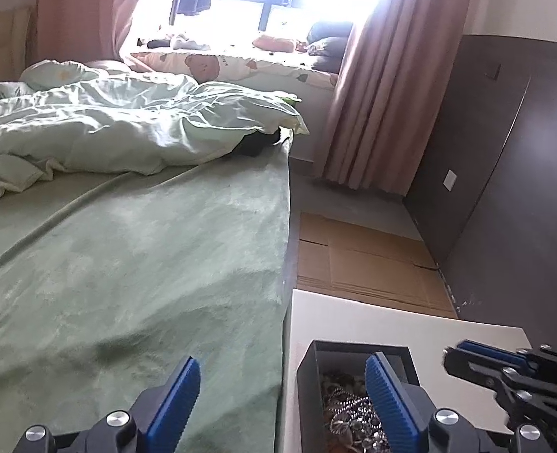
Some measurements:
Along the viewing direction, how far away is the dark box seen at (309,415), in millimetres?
224 millimeters.
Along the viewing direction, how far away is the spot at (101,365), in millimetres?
251 millimeters.
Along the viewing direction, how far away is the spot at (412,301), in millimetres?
1130 millimeters.
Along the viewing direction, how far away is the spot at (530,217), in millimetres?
800 millimeters.
